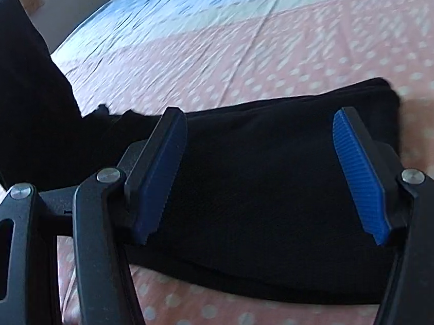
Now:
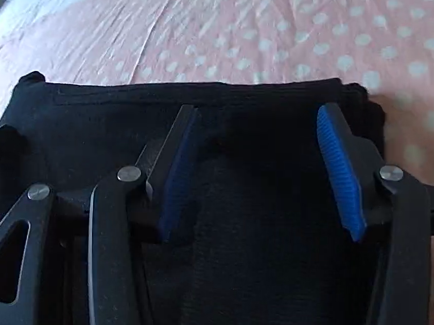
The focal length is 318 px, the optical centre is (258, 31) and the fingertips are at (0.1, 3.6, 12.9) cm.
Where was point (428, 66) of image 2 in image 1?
out of view
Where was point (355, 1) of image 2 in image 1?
[396, 44]
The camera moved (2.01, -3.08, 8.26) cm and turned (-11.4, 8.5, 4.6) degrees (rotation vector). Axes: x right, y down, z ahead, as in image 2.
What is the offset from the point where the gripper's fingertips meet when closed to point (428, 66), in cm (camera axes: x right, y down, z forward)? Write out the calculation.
In image 1: out of view, so can't triangulate
Depth: about 14.1 cm
Right of the camera: about 8.4 cm
Down from the camera: about 1.7 cm
Offset = (right, down, depth) - fingertips = (8.4, 1.7, 14.1) - (0.1, 3.6, 12.9) = (8.3, -1.9, 1.2) cm
Between the fingers? no
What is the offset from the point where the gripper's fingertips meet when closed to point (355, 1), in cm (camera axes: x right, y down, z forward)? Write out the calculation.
In image 1: (396, 44)
Lens distortion: too large to triangulate
Depth: about 20.5 cm
Right of the camera: about 6.5 cm
Down from the camera: about -2.0 cm
Offset = (right, down, depth) - fingertips = (6.5, -2.0, 20.5) - (0.1, 3.6, 12.9) = (6.4, -5.6, 7.6) cm
Between the fingers? no
